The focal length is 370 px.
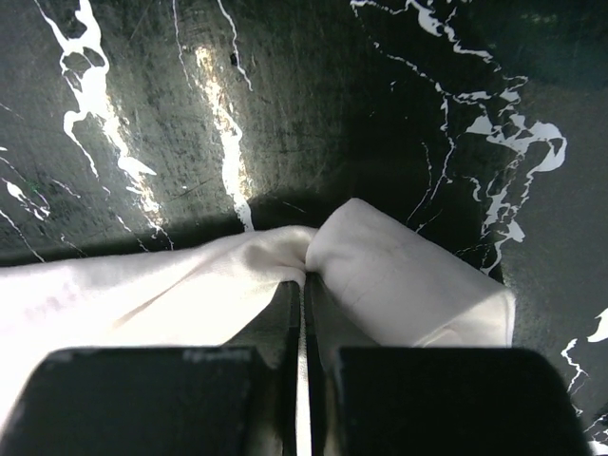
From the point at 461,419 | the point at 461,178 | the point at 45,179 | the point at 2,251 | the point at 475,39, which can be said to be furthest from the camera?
the point at 2,251

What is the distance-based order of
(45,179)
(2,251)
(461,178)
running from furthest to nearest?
(2,251) > (45,179) > (461,178)

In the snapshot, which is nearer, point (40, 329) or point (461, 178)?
point (461, 178)

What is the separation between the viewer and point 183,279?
0.146 m

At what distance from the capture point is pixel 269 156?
122 mm

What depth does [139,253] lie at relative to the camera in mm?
157

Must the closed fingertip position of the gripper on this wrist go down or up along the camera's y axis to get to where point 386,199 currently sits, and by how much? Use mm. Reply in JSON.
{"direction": "up", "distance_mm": 31}

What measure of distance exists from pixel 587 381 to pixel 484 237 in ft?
0.354

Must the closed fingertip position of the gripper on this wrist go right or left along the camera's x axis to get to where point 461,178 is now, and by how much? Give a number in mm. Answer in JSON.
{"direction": "right", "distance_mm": 51}

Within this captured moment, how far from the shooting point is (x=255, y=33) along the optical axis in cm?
10.0

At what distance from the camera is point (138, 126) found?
0.400 ft

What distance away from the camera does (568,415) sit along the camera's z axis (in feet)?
0.101

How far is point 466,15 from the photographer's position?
0.091 m

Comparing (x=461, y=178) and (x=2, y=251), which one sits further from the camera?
(x=2, y=251)

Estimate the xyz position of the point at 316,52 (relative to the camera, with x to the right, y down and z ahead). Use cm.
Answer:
(0.2, -4.9, 10.1)

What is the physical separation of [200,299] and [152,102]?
0.076 m

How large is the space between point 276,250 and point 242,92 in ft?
0.175

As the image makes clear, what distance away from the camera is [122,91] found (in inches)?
4.54

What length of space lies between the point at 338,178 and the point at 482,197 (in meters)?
0.048

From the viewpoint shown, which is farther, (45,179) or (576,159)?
(45,179)

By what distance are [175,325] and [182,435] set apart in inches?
5.66

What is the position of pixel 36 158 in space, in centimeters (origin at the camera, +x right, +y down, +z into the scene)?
(-10.0, -2.7, 13.5)

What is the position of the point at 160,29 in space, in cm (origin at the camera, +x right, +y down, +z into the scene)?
(-4.1, -5.6, 10.3)

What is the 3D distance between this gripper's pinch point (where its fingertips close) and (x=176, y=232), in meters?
0.055

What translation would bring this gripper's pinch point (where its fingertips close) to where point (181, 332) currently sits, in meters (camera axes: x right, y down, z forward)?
(-0.054, 0.025, 0.016)

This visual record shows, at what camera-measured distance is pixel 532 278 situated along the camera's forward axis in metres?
0.140

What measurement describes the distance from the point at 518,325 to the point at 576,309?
22mm
